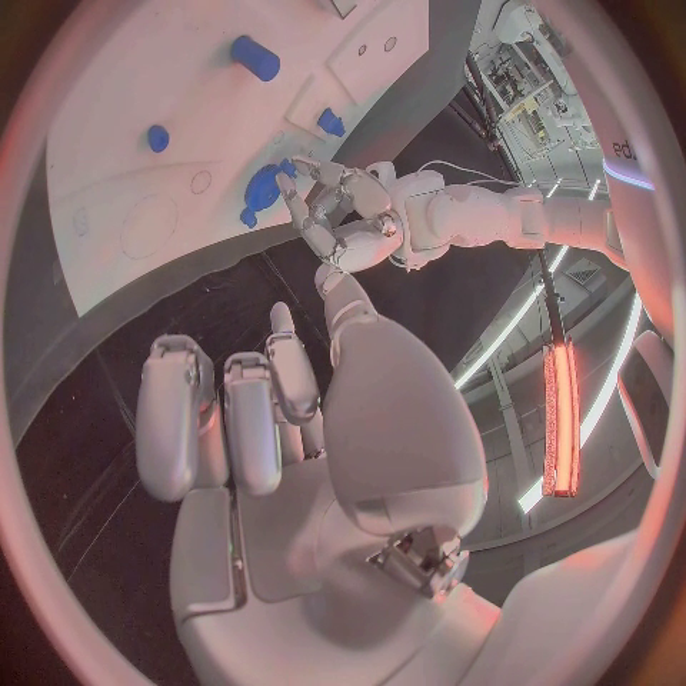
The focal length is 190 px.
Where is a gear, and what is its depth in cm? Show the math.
Location: (262, 190)
Edge pixels: (242, 219), (286, 160)
Size in pixels = sqrt((286 - 242)^2 + (219 - 160)^2) = 74 px
Real size: about 9.1 cm
Depth = focal length * real size / size in pixels = 190 * 9.1 / 74 = 23.4 cm
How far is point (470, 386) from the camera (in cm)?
245.8
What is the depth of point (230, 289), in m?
0.801
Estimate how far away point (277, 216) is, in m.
0.335
